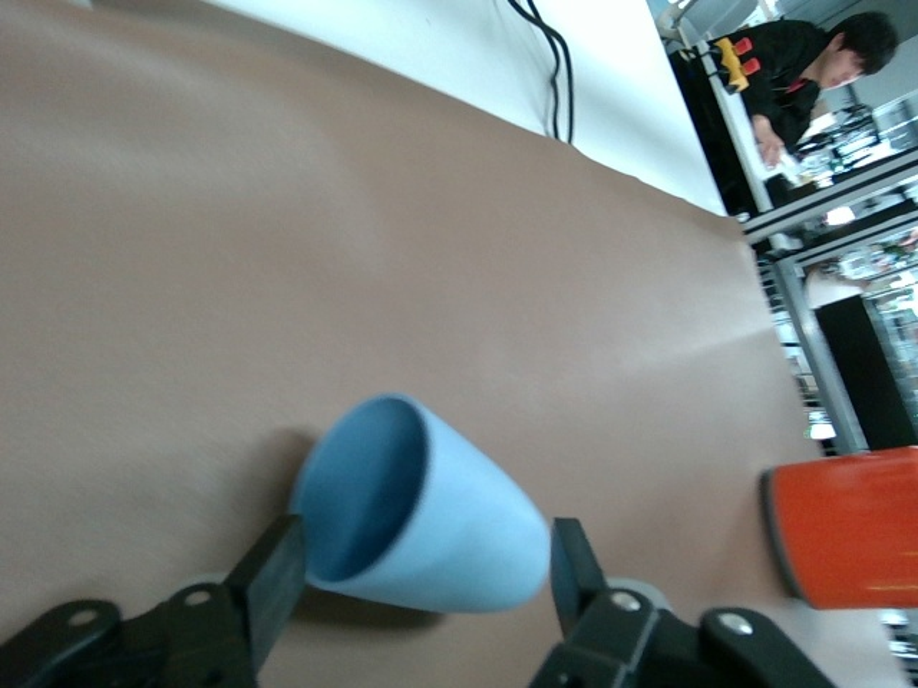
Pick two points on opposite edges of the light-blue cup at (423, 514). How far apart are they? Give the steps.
Physical span ~ 6.8 cm
Edges: (403, 606), (445, 423)
Span in the image = sqrt((445 - 403)**2 + (606 - 423)**2) = 188 px
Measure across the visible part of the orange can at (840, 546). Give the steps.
Physical span ~ 17.3 cm
Edges: (839, 457), (842, 608)
Span in the image = sqrt((842 - 839)**2 + (608 - 457)**2) = 151 px
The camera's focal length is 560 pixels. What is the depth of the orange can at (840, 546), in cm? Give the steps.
Depth = focal length * physical span / span in the image = 560 * 17.3 / 151 = 64.2 cm
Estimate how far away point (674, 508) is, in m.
0.51
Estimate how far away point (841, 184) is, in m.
1.02
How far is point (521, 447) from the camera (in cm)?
36.6
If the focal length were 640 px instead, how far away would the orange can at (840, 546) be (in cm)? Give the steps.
Depth = focal length * physical span / span in the image = 640 * 17.3 / 151 = 73.3 cm
